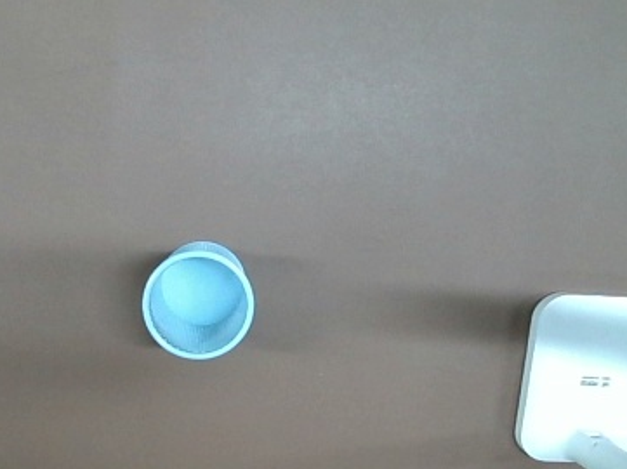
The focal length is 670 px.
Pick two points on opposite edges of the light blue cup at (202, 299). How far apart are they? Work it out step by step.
True size ≈ 9.5 cm
Opposite edges: (159, 343), (240, 262)
Size in pixels = √((240 - 159)² + (343 - 262)²) = 115 px
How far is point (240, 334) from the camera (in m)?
0.55
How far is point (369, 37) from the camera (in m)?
0.59
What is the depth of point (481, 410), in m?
0.67
